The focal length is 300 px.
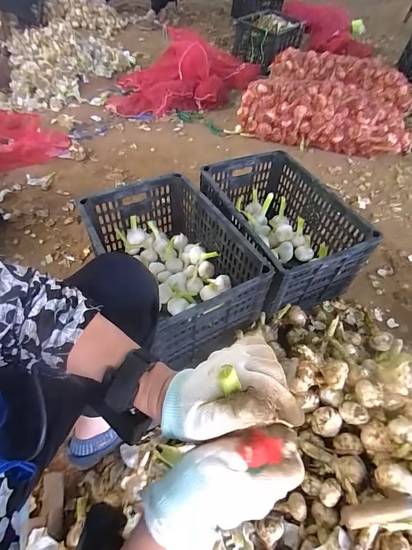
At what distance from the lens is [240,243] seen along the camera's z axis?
696mm

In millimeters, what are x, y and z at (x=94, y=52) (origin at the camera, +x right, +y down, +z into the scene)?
(-669, -1337, 1806)

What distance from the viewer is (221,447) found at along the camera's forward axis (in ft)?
0.783

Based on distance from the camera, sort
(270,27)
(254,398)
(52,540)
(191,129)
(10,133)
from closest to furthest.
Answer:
(254,398) → (52,540) → (10,133) → (191,129) → (270,27)

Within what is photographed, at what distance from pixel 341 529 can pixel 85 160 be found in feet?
4.578

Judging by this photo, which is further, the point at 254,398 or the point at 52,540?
the point at 52,540

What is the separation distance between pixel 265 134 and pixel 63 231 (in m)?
0.970

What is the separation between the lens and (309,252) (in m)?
0.918

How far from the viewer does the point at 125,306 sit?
0.413 metres

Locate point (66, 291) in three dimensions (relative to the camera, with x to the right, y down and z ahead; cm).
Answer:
(-15.0, 1.8, 32.3)

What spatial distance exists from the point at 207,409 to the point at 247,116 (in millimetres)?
1381

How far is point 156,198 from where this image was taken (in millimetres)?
882

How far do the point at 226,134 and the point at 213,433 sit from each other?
1.469 metres

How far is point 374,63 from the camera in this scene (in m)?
1.458

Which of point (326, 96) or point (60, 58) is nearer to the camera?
point (326, 96)

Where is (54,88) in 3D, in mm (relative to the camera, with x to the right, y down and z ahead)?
(-774, -955, 1540)

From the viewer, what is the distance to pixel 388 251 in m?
1.015

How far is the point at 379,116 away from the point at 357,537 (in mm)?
1386

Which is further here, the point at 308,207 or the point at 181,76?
the point at 181,76

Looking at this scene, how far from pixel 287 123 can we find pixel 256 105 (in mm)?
162

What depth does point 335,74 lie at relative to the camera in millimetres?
1488

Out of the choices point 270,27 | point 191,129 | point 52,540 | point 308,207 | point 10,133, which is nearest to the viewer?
point 52,540

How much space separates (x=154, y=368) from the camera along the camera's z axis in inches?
11.58
